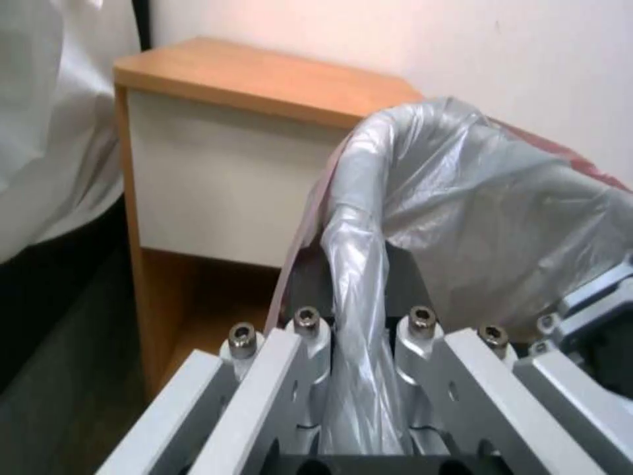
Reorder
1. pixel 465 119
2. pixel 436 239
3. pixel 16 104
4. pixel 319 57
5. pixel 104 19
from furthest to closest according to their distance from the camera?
pixel 319 57 → pixel 104 19 → pixel 16 104 → pixel 436 239 → pixel 465 119

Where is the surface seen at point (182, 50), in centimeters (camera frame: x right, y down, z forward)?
(-19.0, -20.0, 45.6)

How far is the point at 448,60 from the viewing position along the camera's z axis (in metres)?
0.638

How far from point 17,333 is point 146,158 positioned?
192 mm

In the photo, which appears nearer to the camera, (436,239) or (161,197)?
(436,239)

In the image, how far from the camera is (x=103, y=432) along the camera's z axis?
51.2 centimetres

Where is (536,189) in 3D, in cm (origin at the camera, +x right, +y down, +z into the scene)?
(9.7, -1.6, 13.9)

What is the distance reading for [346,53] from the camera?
628 mm

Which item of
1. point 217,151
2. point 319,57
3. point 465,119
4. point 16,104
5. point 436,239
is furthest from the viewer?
point 319,57

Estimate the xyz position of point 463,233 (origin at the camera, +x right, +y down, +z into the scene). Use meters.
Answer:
(0.067, -0.001, 0.146)

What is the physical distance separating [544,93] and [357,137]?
745 millimetres

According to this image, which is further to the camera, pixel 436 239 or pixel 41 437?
pixel 41 437

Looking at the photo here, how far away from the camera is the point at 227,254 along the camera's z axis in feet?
1.310

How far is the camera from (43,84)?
0.681 feet

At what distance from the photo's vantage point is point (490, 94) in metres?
0.662

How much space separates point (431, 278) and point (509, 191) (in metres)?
0.044

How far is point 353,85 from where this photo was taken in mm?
462

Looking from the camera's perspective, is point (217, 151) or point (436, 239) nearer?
point (436, 239)

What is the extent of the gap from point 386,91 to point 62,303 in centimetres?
49.1

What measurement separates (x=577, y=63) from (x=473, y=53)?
0.217 meters

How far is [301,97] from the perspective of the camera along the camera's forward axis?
34.1cm

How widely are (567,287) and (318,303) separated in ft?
0.458

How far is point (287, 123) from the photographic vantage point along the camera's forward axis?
0.340m
